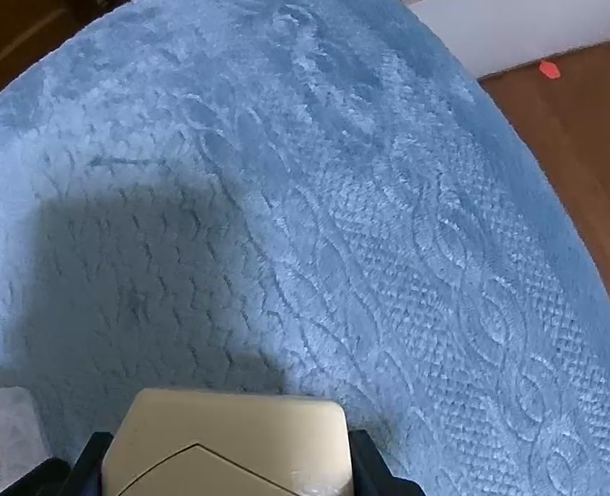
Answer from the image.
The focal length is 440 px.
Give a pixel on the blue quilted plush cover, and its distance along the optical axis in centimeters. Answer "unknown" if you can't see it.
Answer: 298,191, 16 centimeters
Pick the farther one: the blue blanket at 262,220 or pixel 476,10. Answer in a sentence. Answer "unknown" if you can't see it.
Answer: That's pixel 476,10.
